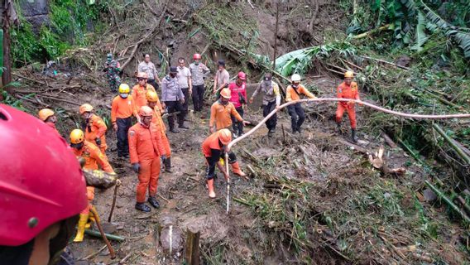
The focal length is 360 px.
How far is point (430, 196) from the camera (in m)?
7.62
